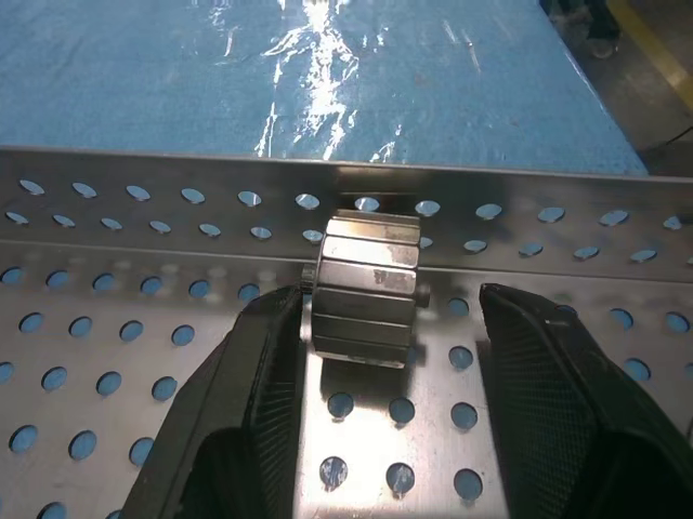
- Ranking the metal roller at 366,285 and point 275,37 by distance from the camera, which comes out farther? Reply in plain English.
- Measured from the camera, the farther of the metal roller at 366,285 and point 275,37 is point 275,37.
- How much distance separates the camera from point 360,329, in inches? Reply in plain English.
- Measured from the camera, point 360,329 is 3.6 inches away.
- Give an estimate of the distance between point 360,329 and the metal roller at 366,285. Use inches. Reply in plain English.
- Taking depth into account, point 360,329 and the metal roller at 366,285 are 0.4 inches apart.
